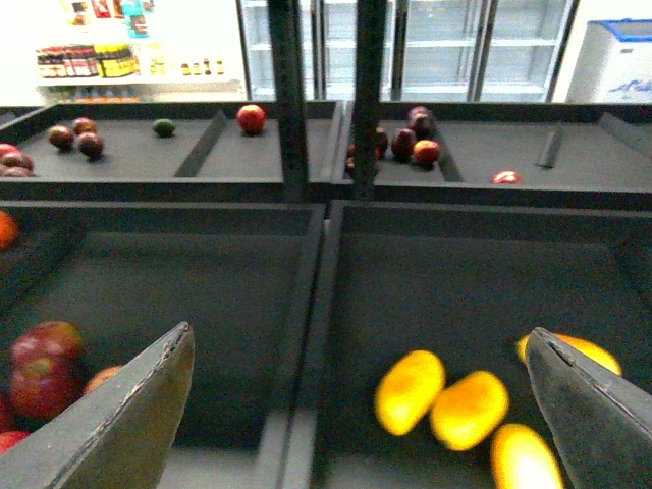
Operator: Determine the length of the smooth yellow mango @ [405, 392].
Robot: 11 centimetres
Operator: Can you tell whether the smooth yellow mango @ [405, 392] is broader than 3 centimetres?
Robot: yes
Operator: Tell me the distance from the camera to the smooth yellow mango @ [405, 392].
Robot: 48 centimetres
